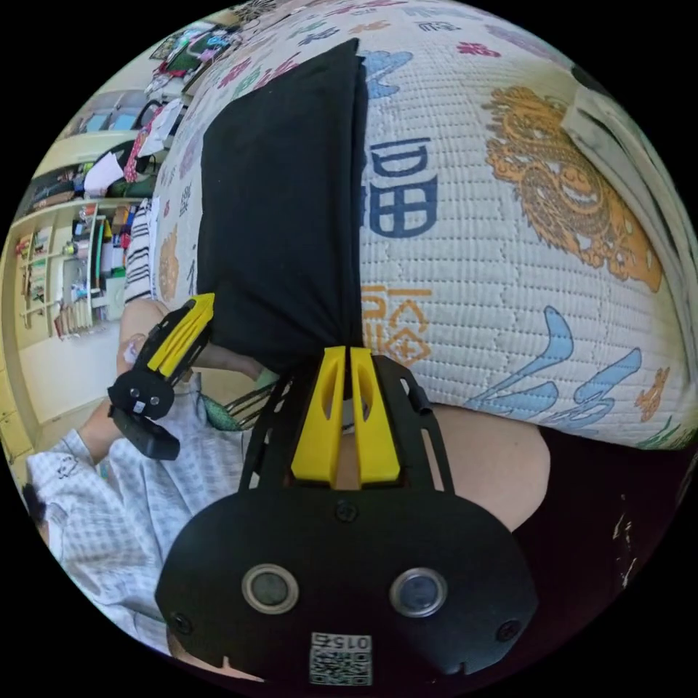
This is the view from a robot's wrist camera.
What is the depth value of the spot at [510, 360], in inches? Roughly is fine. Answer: approx. 5 inches
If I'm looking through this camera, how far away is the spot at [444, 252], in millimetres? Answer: approx. 129 millimetres
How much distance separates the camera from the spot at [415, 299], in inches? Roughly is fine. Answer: approx. 6 inches
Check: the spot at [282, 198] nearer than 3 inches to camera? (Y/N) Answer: N
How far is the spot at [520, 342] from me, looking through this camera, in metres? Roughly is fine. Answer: approx. 0.12 metres
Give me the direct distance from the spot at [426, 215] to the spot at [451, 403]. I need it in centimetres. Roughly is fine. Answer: approx. 16 centimetres
